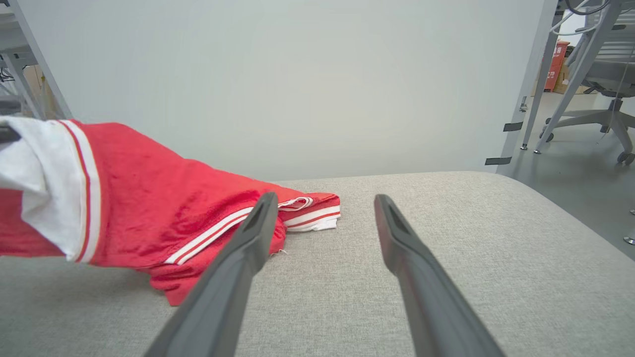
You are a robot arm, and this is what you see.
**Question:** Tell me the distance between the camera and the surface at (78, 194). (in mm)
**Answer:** Approx. 206 mm

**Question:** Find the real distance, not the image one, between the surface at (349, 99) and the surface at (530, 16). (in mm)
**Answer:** Approx. 409 mm

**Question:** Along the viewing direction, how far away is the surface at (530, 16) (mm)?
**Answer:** Approx. 479 mm

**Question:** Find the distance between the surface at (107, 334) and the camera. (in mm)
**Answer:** Approx. 209 mm

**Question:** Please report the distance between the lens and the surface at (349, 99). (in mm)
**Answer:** Approx. 585 mm

